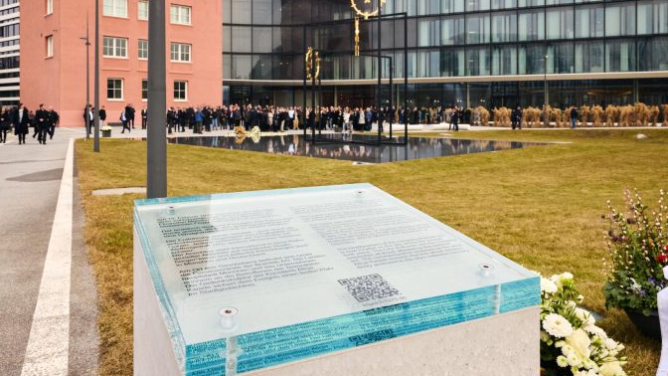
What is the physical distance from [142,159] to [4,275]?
1659 cm

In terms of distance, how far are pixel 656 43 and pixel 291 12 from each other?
34.5m

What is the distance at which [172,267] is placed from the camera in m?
2.74

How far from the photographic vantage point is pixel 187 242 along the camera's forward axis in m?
3.02

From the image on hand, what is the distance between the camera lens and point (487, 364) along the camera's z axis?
107 inches

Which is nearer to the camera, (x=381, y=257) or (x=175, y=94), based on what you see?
(x=381, y=257)

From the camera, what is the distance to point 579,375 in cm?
322

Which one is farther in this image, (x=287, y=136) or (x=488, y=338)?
(x=287, y=136)

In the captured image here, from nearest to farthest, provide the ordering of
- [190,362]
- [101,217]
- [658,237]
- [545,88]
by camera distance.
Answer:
[190,362]
[658,237]
[101,217]
[545,88]

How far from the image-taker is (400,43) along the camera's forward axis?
210 ft

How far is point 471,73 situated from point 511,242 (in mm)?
56358

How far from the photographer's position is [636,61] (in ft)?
186

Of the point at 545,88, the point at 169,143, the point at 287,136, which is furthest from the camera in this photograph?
the point at 545,88

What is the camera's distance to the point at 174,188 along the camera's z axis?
15.0m

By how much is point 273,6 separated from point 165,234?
67.6m

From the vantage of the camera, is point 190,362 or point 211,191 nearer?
point 190,362

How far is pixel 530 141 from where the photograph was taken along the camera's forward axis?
33173 mm

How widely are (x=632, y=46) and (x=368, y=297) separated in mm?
61281

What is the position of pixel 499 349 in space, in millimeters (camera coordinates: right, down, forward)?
(689, 673, 2751)

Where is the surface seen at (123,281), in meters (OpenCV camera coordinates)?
(-2.12, 0.94, 6.71)

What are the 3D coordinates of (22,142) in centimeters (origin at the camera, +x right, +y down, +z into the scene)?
(-1522, -221, 3245)

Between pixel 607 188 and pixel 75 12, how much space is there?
153 feet

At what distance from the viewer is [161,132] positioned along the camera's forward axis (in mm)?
6159
